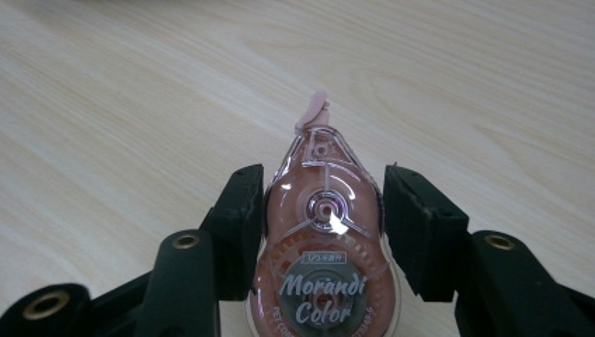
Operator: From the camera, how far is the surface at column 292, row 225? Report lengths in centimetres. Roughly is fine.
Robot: 9 centimetres
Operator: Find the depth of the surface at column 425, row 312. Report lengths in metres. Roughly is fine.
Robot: 0.13 metres
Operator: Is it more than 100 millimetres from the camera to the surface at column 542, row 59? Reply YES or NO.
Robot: YES
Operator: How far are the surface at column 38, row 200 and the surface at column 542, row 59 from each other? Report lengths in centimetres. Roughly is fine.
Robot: 32 centimetres
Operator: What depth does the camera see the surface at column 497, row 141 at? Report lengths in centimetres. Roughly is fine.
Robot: 17 centimetres
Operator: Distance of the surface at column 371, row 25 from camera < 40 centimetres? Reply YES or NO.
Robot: YES
